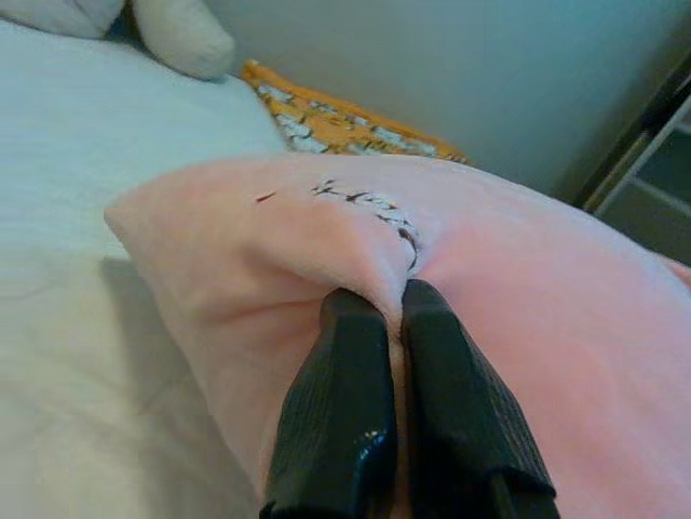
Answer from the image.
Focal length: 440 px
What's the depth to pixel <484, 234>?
15.3 centimeters

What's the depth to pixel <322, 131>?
92.2 centimeters

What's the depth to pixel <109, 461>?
24.0 centimeters

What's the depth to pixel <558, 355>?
11.7 centimeters

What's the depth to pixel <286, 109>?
93.6 centimeters

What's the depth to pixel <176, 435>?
26.8 centimeters

